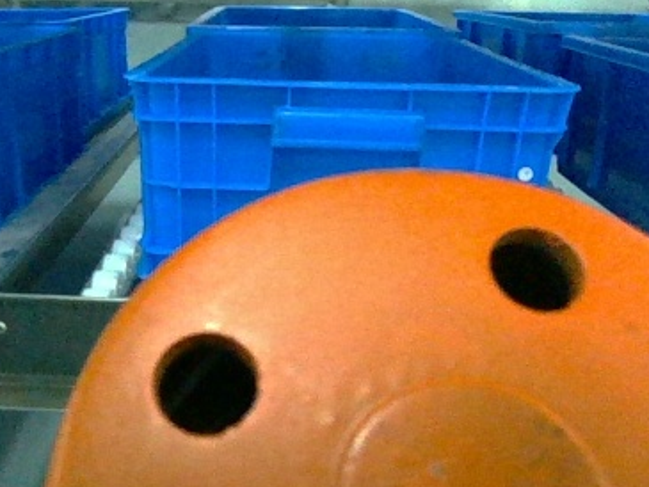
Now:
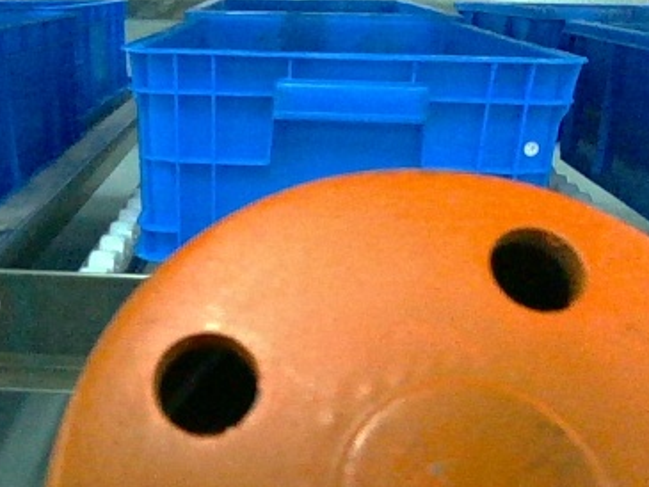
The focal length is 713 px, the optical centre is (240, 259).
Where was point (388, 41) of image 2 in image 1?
[386, 56]
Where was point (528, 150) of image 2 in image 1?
[523, 175]
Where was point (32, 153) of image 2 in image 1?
[35, 169]
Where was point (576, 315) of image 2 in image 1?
on the gripper
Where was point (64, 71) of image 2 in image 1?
[66, 86]
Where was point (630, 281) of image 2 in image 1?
on the gripper
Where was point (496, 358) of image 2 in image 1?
on the gripper
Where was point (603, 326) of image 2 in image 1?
on the gripper
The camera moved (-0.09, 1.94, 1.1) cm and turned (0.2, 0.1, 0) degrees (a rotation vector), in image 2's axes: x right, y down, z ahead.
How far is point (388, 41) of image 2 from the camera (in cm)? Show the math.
In image 1: (386, 56)
Lens distortion: small
With the camera's turn undone = (386, 56) rotated by (-0.2, -0.1, 0) degrees = (385, 59)
Shift in y = 59 - 41 = 18 px
Pixels from centre = 59 - 259 = -200 px
Depth = (focal length · move down - pixels from centre · move ahead) / shift = (713 · 1.94 - (-200) · 1.1) / 18 = (1383.22 - (-220)) / 18 = 1603.22 / 18 = 89.1 cm
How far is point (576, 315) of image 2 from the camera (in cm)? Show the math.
In image 1: it moves with the camera, so can't triangulate
Depth by eye ≈ 7.4 cm
